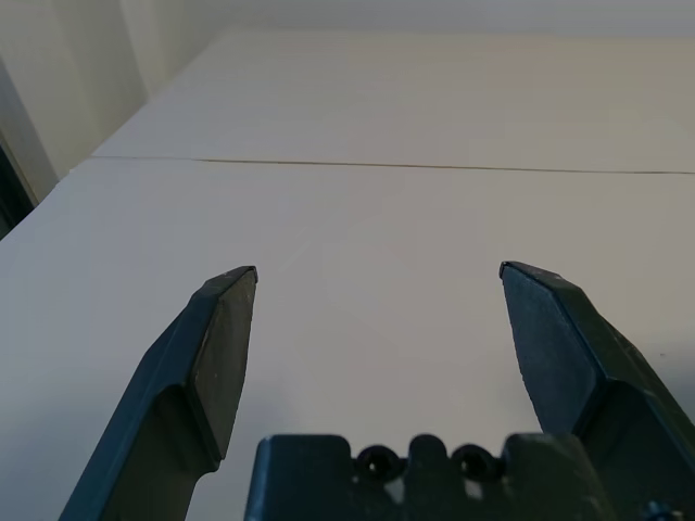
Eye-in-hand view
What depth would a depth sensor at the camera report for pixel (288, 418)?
7.7 in

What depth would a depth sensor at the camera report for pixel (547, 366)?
3.7 in

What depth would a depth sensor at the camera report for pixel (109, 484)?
2.4 in

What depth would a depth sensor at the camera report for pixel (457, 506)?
2.1 in

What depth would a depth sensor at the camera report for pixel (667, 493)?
2.6 in

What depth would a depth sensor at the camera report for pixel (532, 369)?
4.0 in

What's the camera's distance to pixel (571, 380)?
3.3 in

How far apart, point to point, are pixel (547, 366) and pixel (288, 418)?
5.3 in

